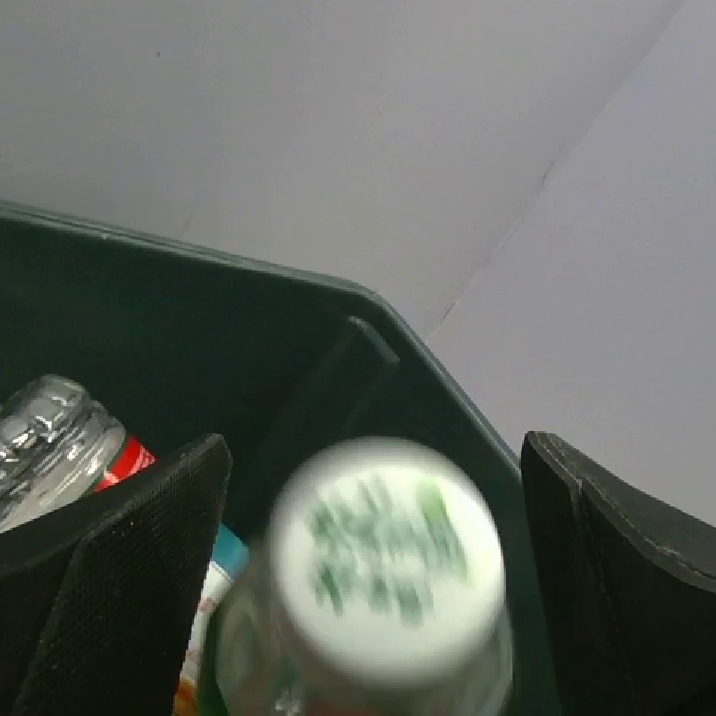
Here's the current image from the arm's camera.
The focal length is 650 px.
Prompt: need to line the fingers up with the bottle located at 48,448, which way, left or right? Answer in JSON.
Response: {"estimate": "left"}

Prompt: With 30 mm more along my pointing direction, would I still be short of the bottle located at 48,448? Answer in JSON.
Response: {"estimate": true}

